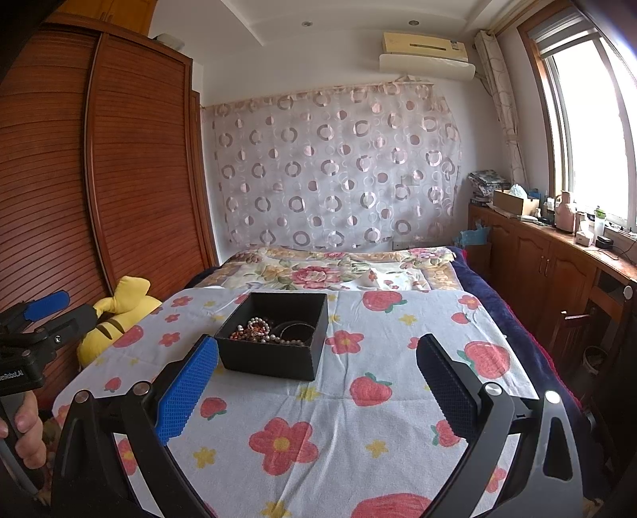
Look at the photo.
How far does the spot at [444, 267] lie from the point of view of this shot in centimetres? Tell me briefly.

Looks like 115.2 cm.

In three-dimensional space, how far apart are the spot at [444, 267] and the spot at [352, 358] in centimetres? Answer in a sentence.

It's about 104.9 cm.

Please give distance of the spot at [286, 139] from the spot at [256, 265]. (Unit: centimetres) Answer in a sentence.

That's roughly 127.9 cm.

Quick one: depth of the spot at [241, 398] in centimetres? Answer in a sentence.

Its depth is about 25.2 cm.

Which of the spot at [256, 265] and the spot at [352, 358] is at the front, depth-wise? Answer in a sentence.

The spot at [352, 358] is closer to the camera.

